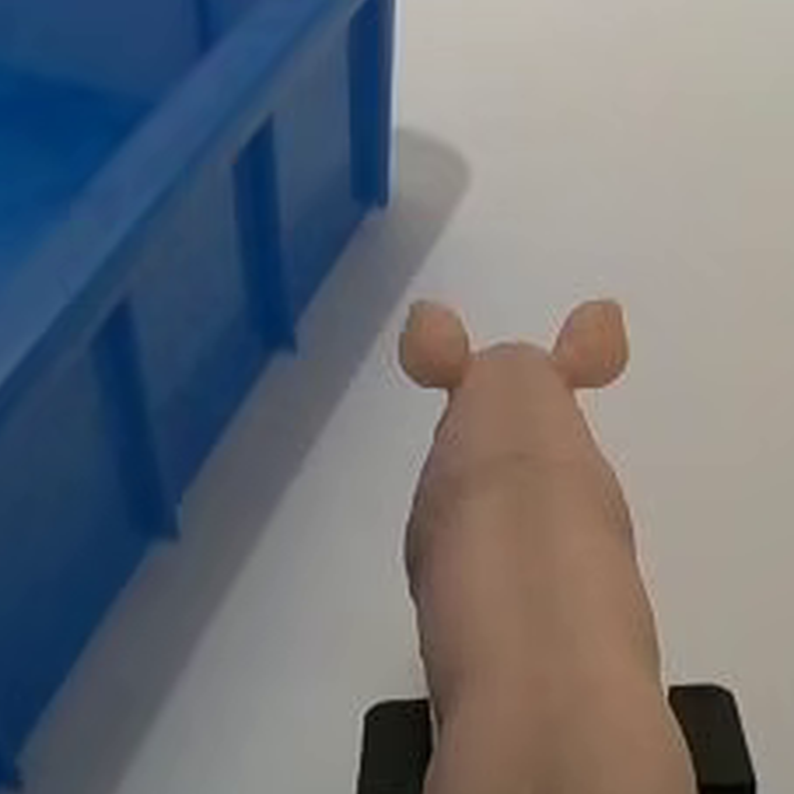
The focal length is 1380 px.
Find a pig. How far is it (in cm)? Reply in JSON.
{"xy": [561, 788], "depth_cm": 14.6}
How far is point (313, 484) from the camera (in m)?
0.239
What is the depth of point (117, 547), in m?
0.212
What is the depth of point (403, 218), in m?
0.294
